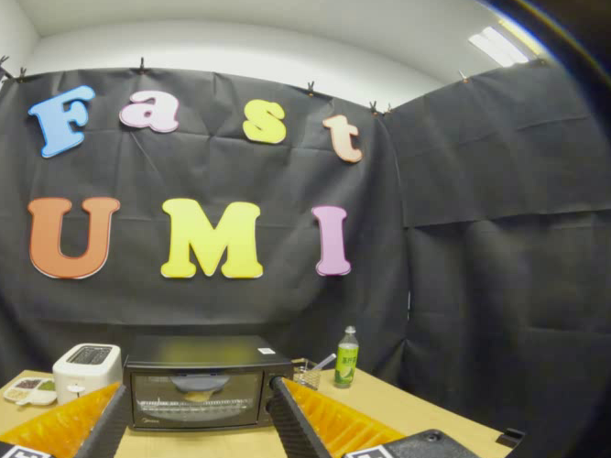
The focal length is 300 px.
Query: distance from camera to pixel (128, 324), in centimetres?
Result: 74.6 cm.
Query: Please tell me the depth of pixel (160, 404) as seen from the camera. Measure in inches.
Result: 16.5 in.
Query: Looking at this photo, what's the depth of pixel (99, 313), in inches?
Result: 28.0 in.
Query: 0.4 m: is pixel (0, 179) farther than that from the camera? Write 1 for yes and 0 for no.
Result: 1
